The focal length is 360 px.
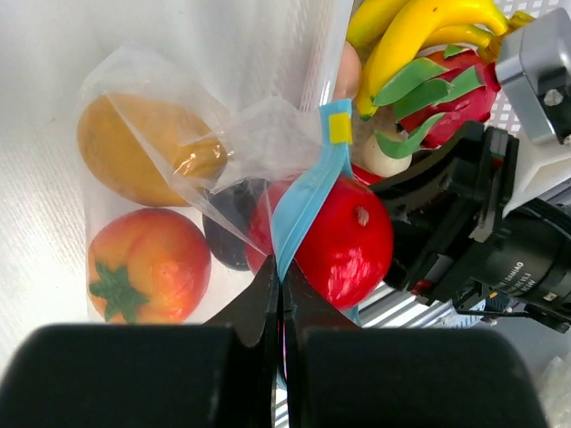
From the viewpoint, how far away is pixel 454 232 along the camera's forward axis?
18.0 centimetres

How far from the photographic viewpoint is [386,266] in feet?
0.576

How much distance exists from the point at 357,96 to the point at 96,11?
22.2cm

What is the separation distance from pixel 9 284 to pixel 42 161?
10.3cm

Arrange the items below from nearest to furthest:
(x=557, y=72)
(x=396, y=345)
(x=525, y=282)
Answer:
(x=396, y=345) < (x=557, y=72) < (x=525, y=282)

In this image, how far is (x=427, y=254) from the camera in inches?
7.73

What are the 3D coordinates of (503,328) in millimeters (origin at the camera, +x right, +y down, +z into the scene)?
(397, 210, 634)

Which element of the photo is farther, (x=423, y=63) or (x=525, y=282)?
(x=423, y=63)

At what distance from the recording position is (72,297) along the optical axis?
30.6 cm

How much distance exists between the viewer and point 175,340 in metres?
0.032

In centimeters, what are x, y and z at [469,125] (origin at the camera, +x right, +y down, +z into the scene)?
(9.6, -4.6, 18.4)

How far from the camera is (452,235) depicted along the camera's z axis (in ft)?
0.596

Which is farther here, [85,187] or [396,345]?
[85,187]

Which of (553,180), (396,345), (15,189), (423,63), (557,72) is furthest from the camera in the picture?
(423,63)

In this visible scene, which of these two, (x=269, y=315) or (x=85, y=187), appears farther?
(x=85, y=187)

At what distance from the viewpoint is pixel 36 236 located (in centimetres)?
28.2

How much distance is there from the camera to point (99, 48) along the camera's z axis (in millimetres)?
269

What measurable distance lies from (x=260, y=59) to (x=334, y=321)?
300 mm

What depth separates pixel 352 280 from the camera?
163 mm

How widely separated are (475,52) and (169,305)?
0.350 m

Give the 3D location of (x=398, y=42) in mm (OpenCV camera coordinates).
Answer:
(97, -146, 300)

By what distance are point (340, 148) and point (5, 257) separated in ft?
0.919

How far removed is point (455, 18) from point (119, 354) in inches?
14.99
